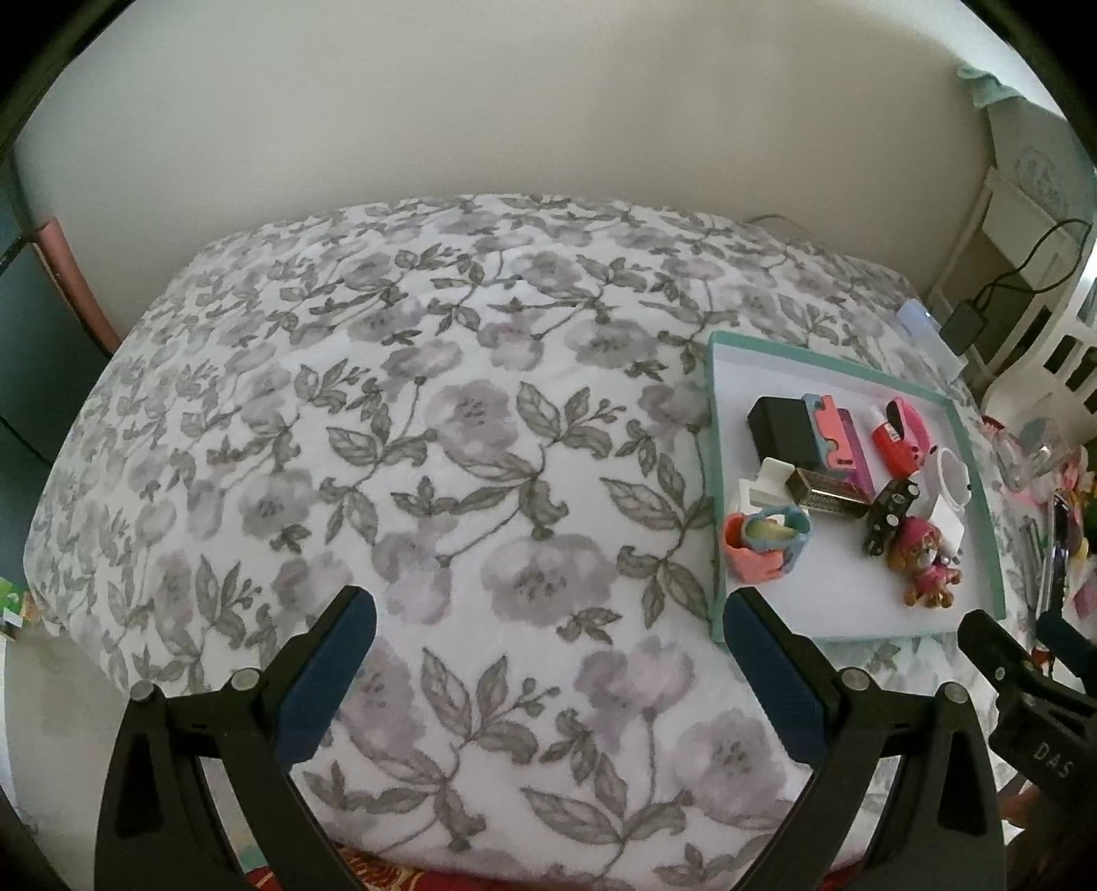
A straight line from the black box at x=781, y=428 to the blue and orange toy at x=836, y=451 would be 0.051 metres long.
